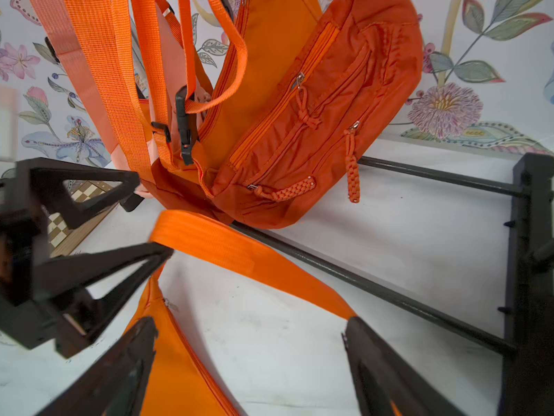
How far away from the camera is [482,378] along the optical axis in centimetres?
24.3

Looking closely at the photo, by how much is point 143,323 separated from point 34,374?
16.03 inches

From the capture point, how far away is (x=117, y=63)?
7.57 inches

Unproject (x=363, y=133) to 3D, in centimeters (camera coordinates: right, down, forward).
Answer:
(9.2, -7.7, 26.6)

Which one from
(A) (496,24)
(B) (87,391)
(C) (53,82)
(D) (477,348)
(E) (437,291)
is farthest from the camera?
(C) (53,82)

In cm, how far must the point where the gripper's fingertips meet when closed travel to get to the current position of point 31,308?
12.1

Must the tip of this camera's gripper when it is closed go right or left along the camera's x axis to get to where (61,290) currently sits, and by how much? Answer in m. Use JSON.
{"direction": "left", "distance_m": 0.103}

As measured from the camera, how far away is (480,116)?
15.45 inches

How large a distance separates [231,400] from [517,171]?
44.9 centimetres

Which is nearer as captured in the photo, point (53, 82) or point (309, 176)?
point (309, 176)

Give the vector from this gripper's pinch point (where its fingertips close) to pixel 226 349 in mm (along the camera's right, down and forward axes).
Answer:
(-51, 112, 187)

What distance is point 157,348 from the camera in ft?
0.904

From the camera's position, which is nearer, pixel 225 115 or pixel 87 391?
pixel 87 391

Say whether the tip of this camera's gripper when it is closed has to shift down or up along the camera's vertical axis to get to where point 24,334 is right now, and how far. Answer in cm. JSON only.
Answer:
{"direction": "down", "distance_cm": 1.9}

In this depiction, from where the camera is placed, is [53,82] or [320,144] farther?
[53,82]

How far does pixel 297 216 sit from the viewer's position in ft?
0.972

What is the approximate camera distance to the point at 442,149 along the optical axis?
0.415 meters

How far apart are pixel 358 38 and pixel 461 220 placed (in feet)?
0.813

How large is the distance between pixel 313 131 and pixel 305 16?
11.8 centimetres

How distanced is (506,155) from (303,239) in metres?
0.324

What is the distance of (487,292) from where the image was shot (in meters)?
0.281

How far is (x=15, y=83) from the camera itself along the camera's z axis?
425 mm

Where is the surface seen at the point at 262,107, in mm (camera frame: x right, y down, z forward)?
(-20, -124, 302)

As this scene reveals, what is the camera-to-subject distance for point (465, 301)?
28.0 cm

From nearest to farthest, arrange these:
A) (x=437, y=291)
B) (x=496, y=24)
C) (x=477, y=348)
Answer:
1. (x=477, y=348)
2. (x=437, y=291)
3. (x=496, y=24)

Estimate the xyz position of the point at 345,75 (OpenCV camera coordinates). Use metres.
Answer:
(0.073, -0.136, 0.261)

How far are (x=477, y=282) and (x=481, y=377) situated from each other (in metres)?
0.088
